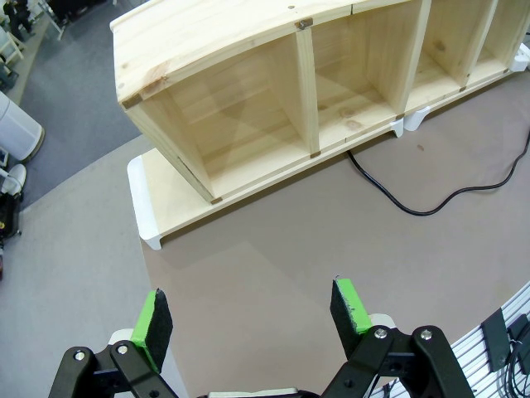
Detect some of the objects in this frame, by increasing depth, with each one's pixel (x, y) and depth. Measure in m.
1. wooden board: [159, 44], 0.297 m
2. wooden board: [157, 117], 0.346 m
3. wooden board: [291, 62], 0.354 m
4. wooden board: [394, 34], 0.385 m
5. wooden board: [456, 30], 0.434 m
6. wooden board: [431, 84], 0.522 m
7. wooden cubby shelf: [234, 99], 0.577 m
8. white trash bin: [21, 135], 1.501 m

